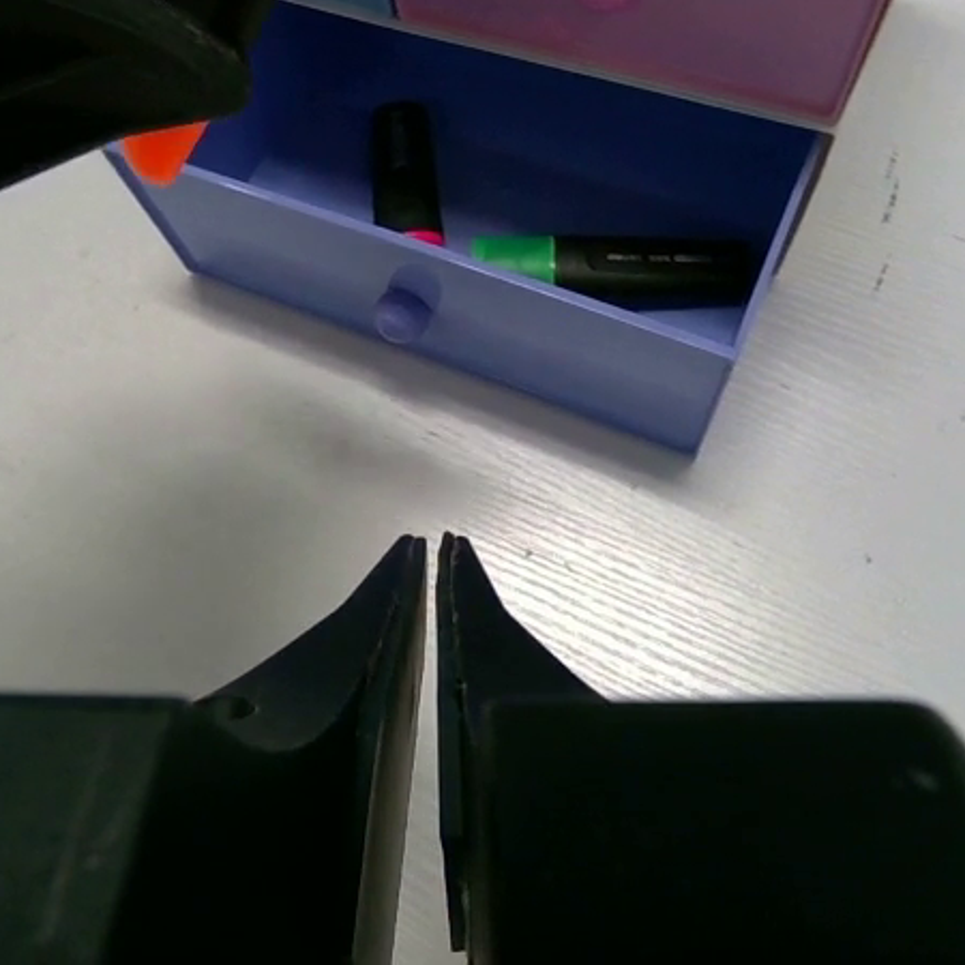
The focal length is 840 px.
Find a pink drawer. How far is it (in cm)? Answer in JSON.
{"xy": [760, 22], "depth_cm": 23.2}
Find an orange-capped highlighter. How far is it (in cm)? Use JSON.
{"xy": [155, 155], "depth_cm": 20.5}
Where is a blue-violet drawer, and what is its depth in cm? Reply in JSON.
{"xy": [541, 149], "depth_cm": 36.0}
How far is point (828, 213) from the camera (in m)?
0.337
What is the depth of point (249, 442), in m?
0.324
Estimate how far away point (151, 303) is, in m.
0.354
